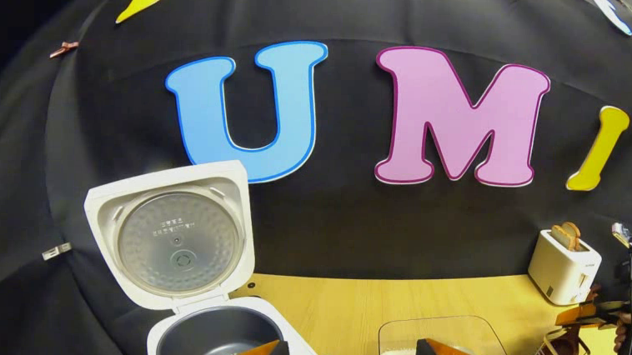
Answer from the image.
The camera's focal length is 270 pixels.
1. depth from camera for the rice cooker at [221, 337]
I need it in metres. Answer in a sentence.
The range from the camera to the rice cooker at [221, 337] is 0.38 m.
2. For pixel [534, 215] and pixel [199, 268], whose distance to the camera is larger? Answer in a sentence.
Comparing pixel [534, 215] with pixel [199, 268], the object at greater depth is pixel [534, 215].
3. I want to know how far pixel [559, 307] is from the camera. I need it in metres. Answer in a sentence.
The depth of pixel [559, 307] is 0.39 m.
